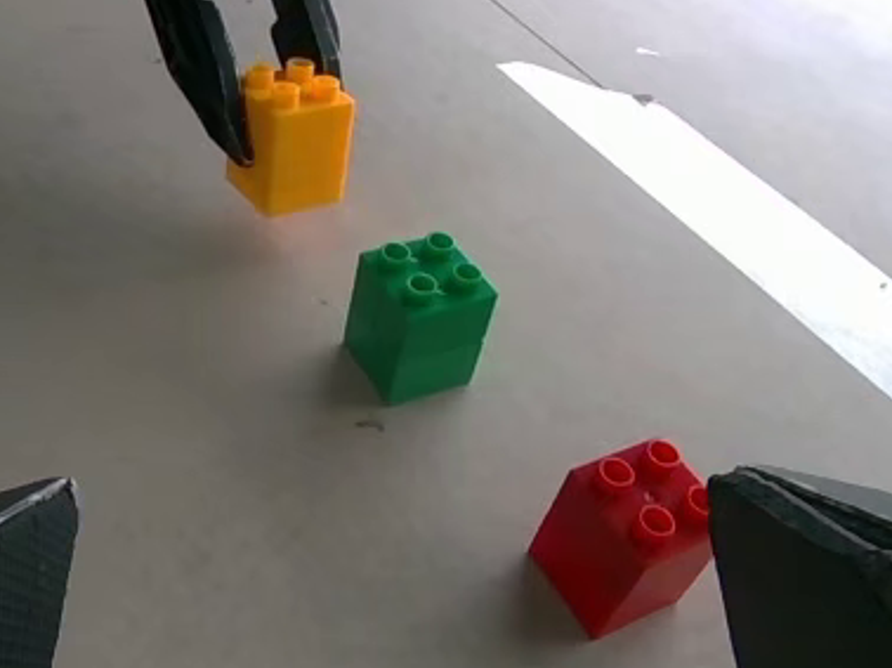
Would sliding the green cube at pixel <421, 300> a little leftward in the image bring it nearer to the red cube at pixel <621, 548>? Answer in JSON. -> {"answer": "no"}
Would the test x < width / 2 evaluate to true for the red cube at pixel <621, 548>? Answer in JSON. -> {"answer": "no"}
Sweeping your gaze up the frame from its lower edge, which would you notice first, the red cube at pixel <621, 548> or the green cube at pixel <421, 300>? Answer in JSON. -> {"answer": "the red cube"}
